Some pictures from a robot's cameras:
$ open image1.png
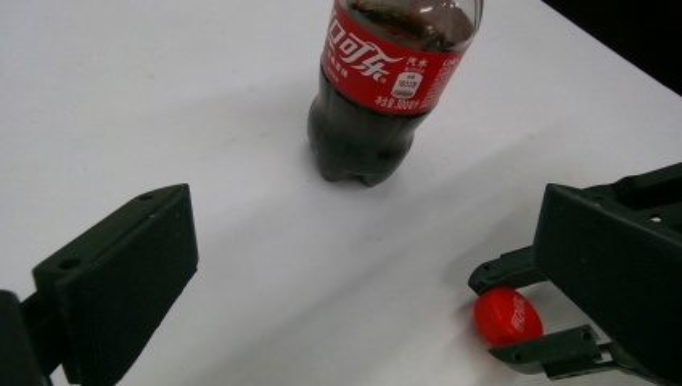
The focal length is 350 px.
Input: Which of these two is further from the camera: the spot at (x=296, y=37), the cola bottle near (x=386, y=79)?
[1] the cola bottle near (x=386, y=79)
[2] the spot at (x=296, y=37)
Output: 2
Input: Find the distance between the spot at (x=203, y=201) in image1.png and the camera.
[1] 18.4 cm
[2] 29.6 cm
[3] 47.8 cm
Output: 1
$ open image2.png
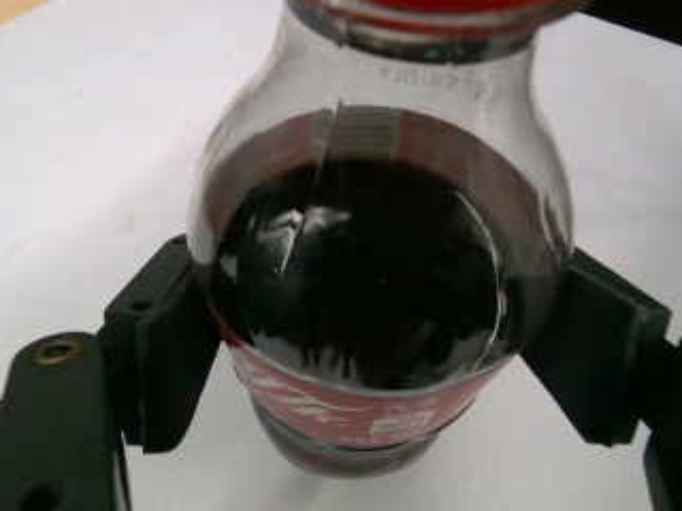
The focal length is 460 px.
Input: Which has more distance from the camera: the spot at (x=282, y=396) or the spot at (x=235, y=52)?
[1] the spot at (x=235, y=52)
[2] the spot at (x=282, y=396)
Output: 1
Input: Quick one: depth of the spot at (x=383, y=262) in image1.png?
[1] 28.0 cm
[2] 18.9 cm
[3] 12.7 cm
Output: 2
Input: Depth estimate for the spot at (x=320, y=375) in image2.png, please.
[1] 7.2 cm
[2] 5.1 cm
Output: 1
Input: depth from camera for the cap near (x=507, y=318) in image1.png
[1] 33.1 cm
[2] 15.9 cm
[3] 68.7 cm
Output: 2
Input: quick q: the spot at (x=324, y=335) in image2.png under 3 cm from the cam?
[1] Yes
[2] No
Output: 2
